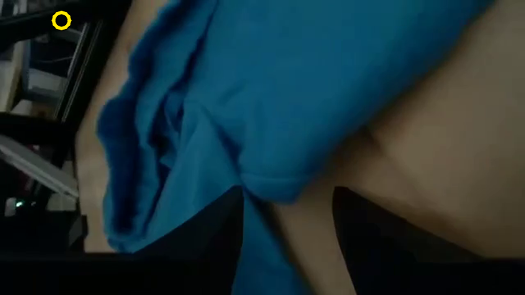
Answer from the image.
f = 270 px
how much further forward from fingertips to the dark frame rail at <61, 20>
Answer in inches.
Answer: 9.3 in
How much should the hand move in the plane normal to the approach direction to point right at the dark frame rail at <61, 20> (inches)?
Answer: 9.5 in left / 3.4 in up
